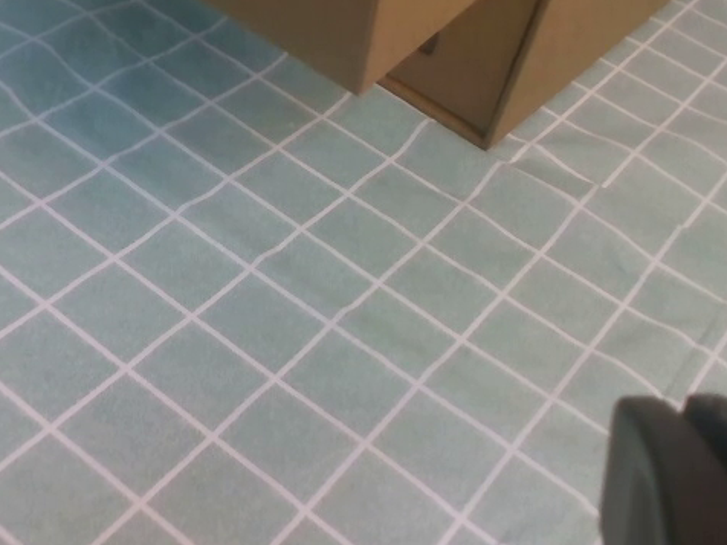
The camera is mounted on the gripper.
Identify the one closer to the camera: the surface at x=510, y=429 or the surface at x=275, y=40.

The surface at x=275, y=40 sits closer.

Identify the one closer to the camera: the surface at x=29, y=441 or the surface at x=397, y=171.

The surface at x=29, y=441 sits closer.

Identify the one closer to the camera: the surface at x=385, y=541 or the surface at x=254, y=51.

The surface at x=385, y=541 sits closer.

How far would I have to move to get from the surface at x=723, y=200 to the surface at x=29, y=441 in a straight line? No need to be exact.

It comes to 39 cm.

